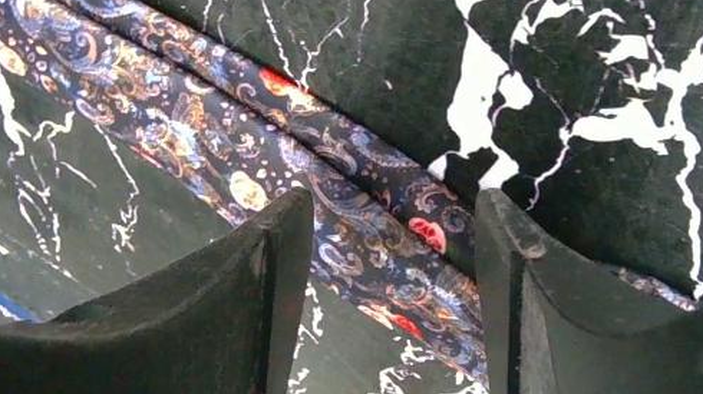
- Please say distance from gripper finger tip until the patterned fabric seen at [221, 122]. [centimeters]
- The patterned fabric seen at [221, 122] is 5.2 centimeters away.
